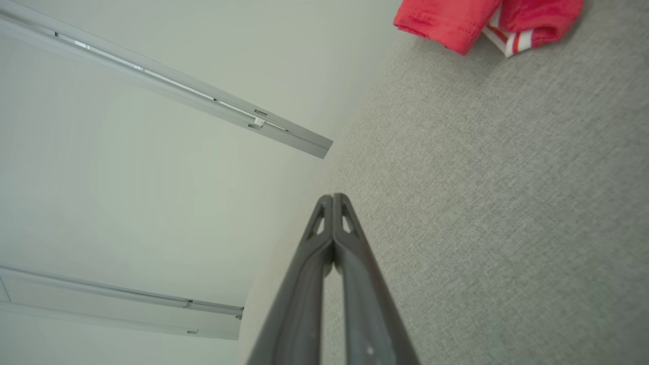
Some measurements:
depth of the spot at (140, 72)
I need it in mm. 610 millimeters
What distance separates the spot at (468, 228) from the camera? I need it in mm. 155 millimeters
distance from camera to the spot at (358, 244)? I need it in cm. 7.8 centimeters
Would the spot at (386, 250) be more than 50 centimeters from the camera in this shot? no
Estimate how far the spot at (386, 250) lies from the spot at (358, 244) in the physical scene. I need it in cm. 14.6 centimeters
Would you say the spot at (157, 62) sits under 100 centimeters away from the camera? yes
